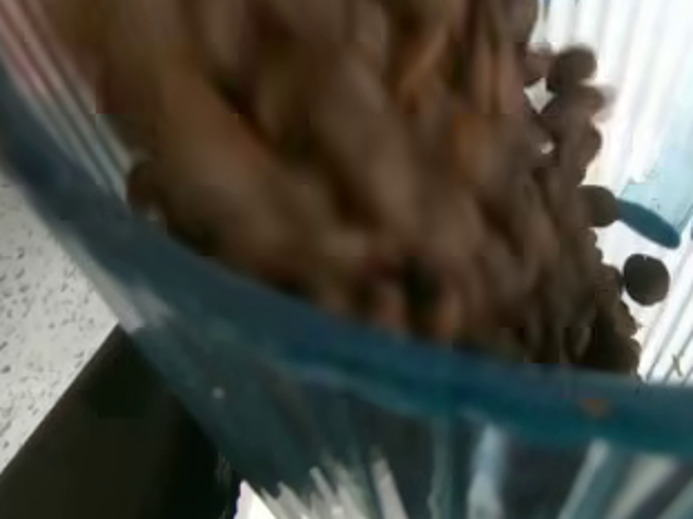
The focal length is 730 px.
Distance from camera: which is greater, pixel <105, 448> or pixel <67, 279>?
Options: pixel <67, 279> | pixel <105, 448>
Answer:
pixel <67, 279>
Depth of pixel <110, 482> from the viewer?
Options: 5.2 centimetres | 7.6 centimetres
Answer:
7.6 centimetres
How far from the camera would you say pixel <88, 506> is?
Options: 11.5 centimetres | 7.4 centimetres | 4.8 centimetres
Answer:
7.4 centimetres
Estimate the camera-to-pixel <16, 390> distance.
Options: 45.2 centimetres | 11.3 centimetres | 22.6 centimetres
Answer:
22.6 centimetres
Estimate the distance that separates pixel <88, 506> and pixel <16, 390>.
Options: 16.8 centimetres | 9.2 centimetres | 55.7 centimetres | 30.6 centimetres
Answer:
16.8 centimetres
